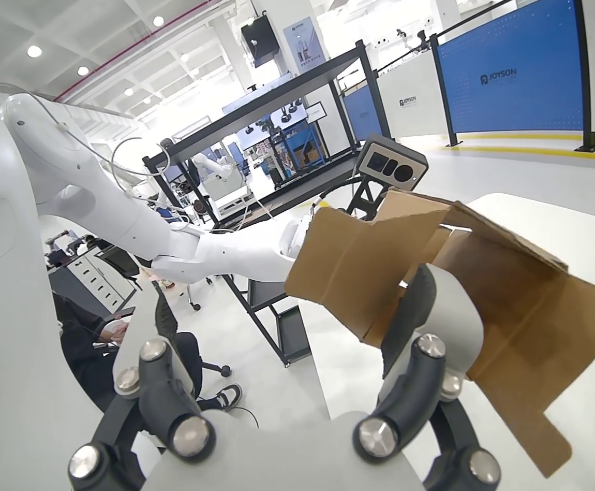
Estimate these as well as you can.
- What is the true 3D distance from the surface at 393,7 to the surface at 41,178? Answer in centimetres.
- Straight line: 588.6 centimetres.
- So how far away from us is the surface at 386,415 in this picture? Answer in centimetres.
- Its depth is about 6.0 centimetres.
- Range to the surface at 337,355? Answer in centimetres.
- Roughly 43.7 centimetres.
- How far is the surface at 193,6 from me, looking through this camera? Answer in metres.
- I'd estimate 3.991 metres.
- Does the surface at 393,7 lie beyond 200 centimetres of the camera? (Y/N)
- Y
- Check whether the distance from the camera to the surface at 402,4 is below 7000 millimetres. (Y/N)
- Y
